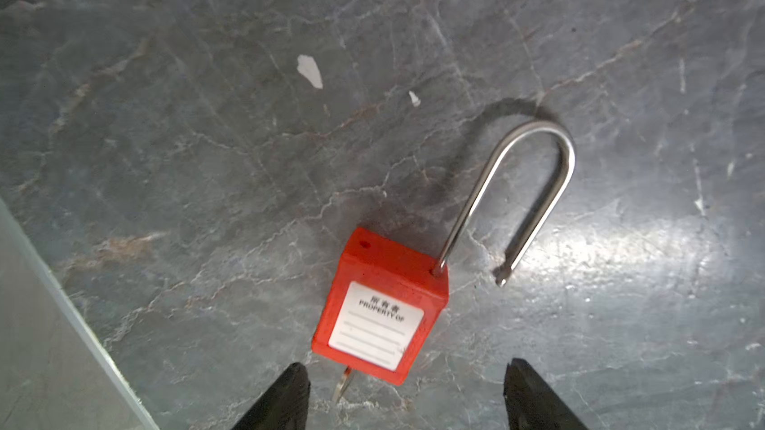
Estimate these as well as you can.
Say how far the metal shackle @ <537, 126> is from the white label @ <378, 322>. Round it. Tell me briefly.
About 8 cm.

What's the actual width across the white label @ <378, 322>? Round it. Tell me briefly.
The white label @ <378, 322>: about 3 cm.

Give the depth of the white label @ <378, 322> relative to the camera. Round it. Tell me briefly.
Looks like 11 cm.

